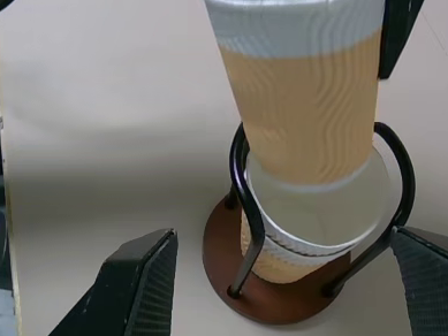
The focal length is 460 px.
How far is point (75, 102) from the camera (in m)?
0.365
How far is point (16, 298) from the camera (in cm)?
30.3
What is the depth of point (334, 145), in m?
0.163
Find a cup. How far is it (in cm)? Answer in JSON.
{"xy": [297, 37], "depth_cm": 12.3}
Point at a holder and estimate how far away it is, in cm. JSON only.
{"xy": [259, 299], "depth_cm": 31.0}
